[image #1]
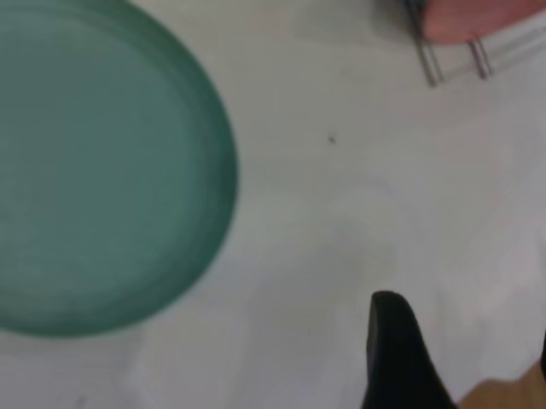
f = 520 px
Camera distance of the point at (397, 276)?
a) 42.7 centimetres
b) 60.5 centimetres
a) 42.7 centimetres
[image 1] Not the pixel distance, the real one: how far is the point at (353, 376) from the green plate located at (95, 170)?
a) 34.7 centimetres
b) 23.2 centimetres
b) 23.2 centimetres
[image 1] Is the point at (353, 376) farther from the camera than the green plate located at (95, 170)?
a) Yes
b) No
a) Yes
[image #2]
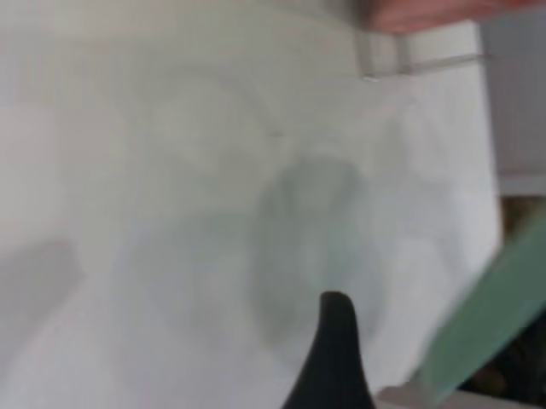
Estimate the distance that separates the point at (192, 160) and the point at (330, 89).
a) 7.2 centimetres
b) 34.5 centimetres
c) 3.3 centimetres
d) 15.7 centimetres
d) 15.7 centimetres
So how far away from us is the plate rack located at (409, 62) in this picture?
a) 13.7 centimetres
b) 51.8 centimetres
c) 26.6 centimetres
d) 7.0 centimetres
b) 51.8 centimetres
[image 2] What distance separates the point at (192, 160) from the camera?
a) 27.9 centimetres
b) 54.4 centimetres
a) 27.9 centimetres
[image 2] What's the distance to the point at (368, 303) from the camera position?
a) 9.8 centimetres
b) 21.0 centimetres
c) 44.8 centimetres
c) 44.8 centimetres
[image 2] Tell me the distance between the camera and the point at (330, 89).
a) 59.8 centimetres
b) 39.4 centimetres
b) 39.4 centimetres
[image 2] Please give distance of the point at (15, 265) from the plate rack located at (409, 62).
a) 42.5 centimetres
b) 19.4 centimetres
a) 42.5 centimetres
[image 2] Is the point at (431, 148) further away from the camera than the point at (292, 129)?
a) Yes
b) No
a) Yes
